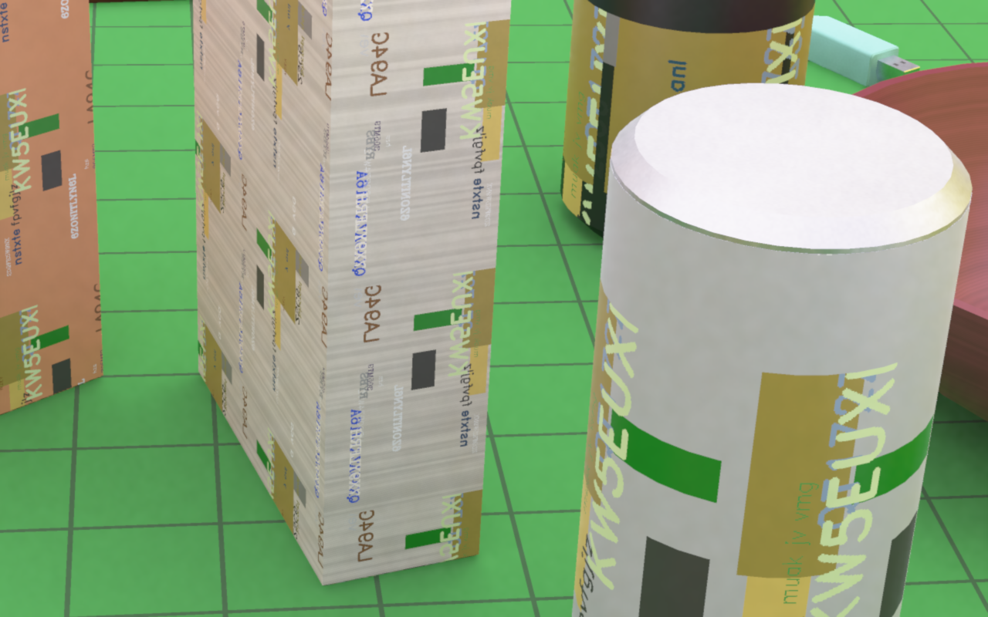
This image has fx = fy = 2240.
Query: Where along the depth axis is point 32,47, counting from the camera (centimetres)?
Result: 50.6 cm
Query: How far back from the lens is the plug at 855,53 (centimetres)?
Result: 74.9 cm
Query: Distance of point 298,399 from the lens (centimetres)?
Result: 48.4 cm
Query: What's the depth of point 743,368 in this frame (centimetres)?
Result: 39.5 cm
Query: Find the distance between point 458,467 and the camera. In centimetres, please.
Result: 48.7 cm
Query: How far into the scene is point 776,534, counting from the camera (centimetres)?
Result: 41.0 cm
Query: Guess how far point 14,253 is from the lens. In centimetres, please.
Result: 52.5 cm
